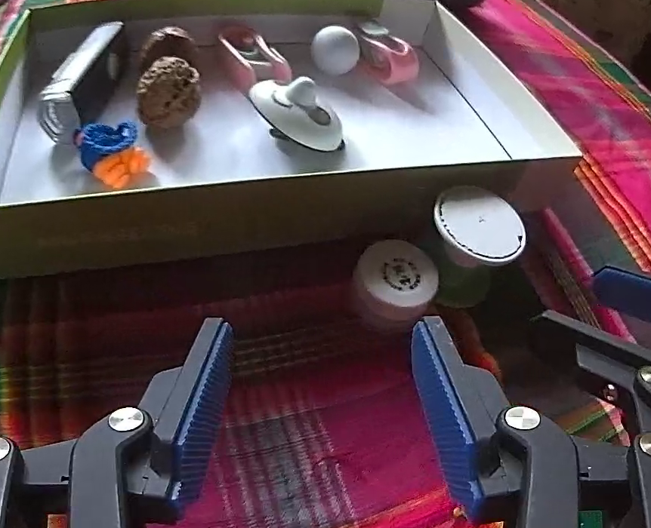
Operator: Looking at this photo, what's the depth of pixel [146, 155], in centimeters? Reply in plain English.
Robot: The distance between the lens and pixel [146, 155] is 16.9 cm.
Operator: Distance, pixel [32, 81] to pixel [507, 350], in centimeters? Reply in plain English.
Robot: Measured point to point, pixel [32, 81] and pixel [507, 350] are 25.3 cm apart.
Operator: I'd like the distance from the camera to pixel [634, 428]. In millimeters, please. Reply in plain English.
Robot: Pixel [634, 428] is at a depth of 99 mm.
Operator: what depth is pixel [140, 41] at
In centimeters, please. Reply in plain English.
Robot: From the lens, pixel [140, 41] is about 21.6 cm away.
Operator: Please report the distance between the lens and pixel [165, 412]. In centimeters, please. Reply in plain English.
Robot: The depth of pixel [165, 412] is 8.4 cm.
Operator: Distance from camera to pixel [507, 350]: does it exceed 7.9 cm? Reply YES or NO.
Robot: YES
